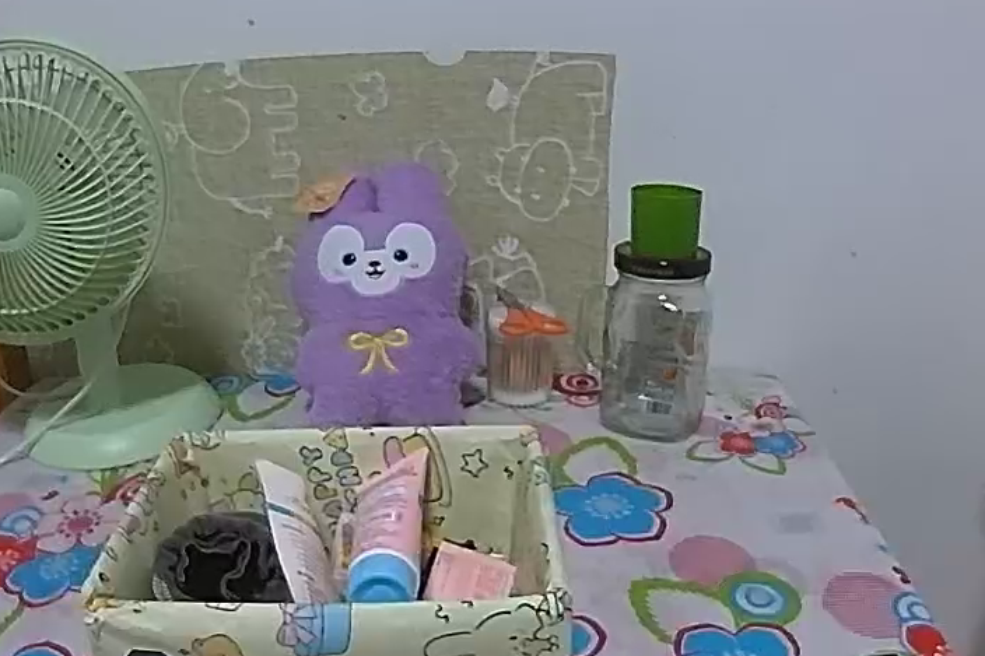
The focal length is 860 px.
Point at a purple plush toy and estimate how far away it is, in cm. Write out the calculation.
Pixel: (391, 348)
Edge pixels: (294, 298), (459, 292)
Apparent size = sqrt((459 - 294)**2 + (298 - 292)**2) = 165 px
Actual size ~ 12.9 cm
Depth = focal length * actual size / apparent size = 860 * 12.9 / 165 = 67.2 cm
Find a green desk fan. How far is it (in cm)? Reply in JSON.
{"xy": [17, 160], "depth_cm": 46.8}
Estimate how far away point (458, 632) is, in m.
0.32
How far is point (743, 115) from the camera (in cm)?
68.6
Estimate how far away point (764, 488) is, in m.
0.59
